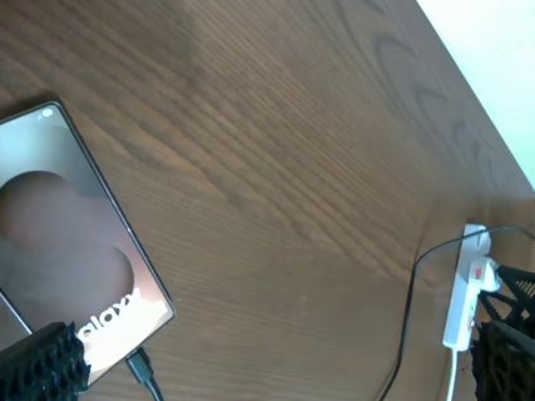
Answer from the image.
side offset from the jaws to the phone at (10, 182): 14.1 centimetres left
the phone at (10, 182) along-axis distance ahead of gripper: 12.6 centimetres
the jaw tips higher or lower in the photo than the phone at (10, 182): lower
